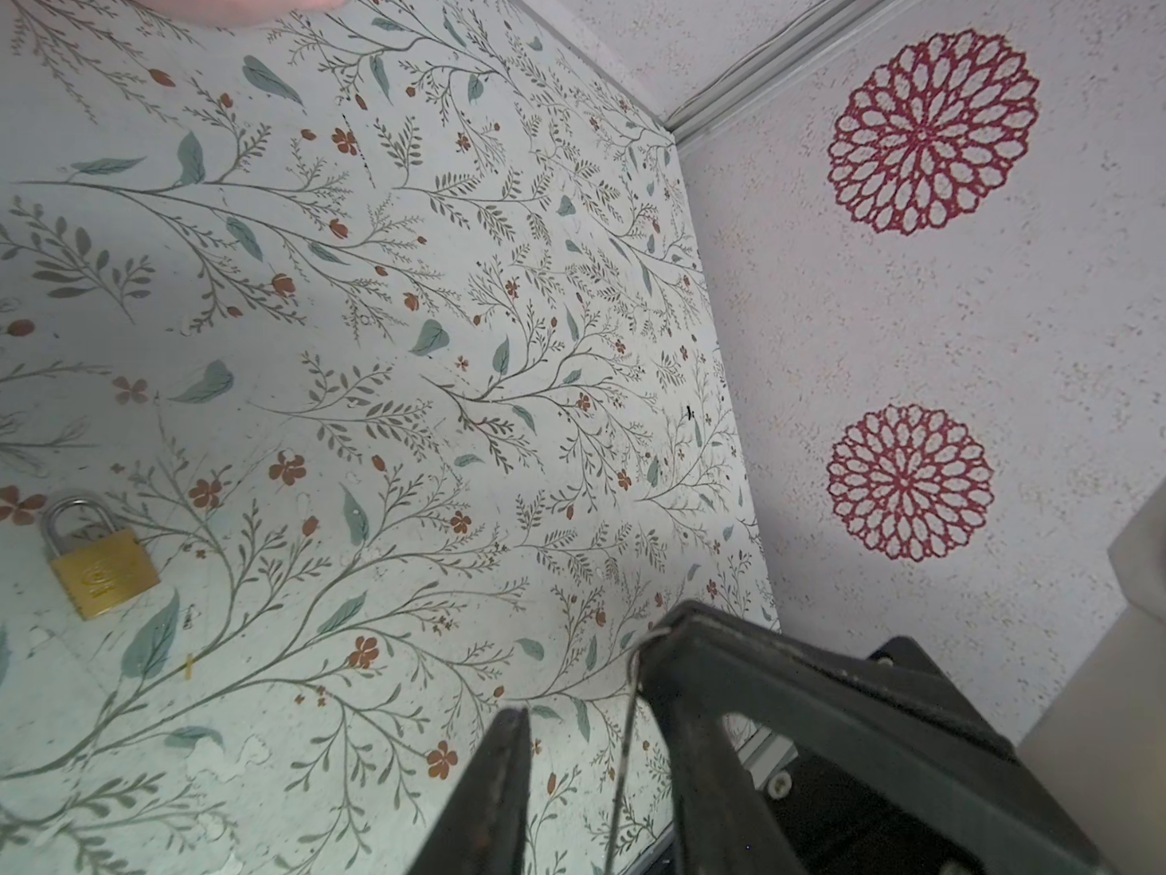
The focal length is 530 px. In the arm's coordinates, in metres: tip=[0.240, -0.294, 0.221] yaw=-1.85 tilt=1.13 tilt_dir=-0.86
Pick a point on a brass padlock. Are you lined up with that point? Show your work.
Brass padlock: pixel (107, 574)
Going straight down, the gripper lands at: (200, 701)
Error right in the picture: about -0.043 m
Error up in the picture: about 0.043 m
Picture right, in the arm's axes = (cos(yaw), sin(yaw)) = (cos(-1.85), sin(-1.85)) = (-0.276, -0.961)
Picture up, in the arm's axes = (-sin(yaw), cos(yaw)) = (0.961, -0.276)
Move = error right * picture right + error up * picture up = -0.043 * (-0.276, -0.961) + 0.043 * (0.961, -0.276) = (0.053, 0.029) m
Target = tip + move = (0.240, -0.294) + (0.053, 0.029) = (0.293, -0.265) m
Length of the move = sqrt(0.053^2 + 0.029^2) = 0.060 m
Lined up (within 0.02 m)? 0.060 >= 0.02, so no
